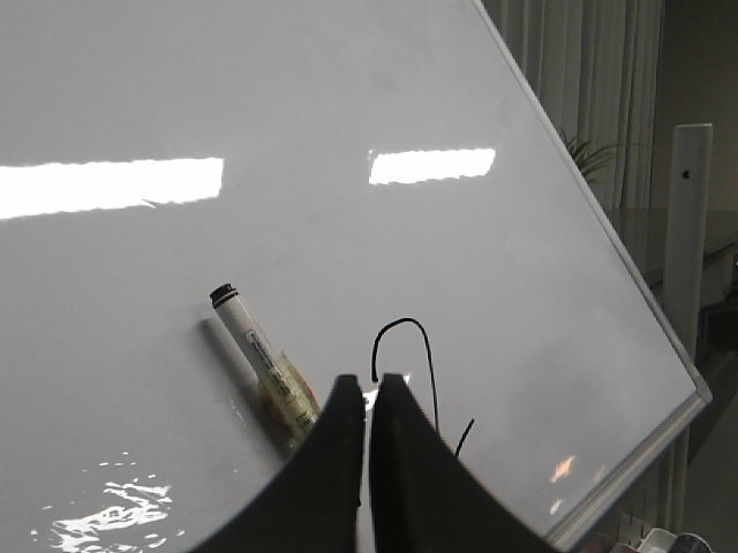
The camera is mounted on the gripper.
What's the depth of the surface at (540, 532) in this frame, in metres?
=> 0.394 metres
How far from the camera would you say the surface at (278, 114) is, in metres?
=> 0.417 metres
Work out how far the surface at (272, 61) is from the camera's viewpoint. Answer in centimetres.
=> 43.2 centimetres
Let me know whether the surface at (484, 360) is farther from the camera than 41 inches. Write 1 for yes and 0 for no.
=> 0
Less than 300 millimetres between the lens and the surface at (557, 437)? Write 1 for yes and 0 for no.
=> 0
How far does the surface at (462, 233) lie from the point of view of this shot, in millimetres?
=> 494 millimetres
